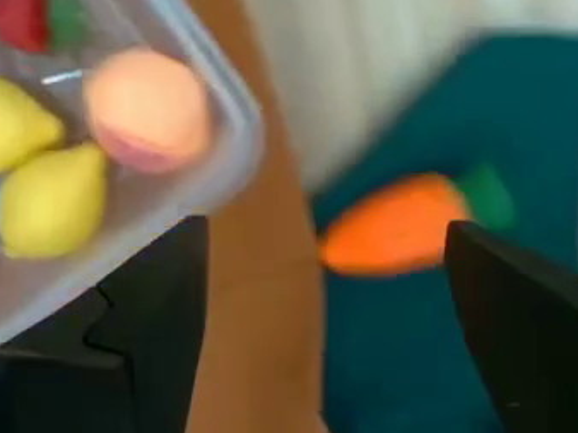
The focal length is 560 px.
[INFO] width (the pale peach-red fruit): 5 cm
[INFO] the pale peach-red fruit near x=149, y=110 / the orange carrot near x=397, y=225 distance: 12 cm
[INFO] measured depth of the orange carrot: 26 cm
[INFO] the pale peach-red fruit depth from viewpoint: 23 cm
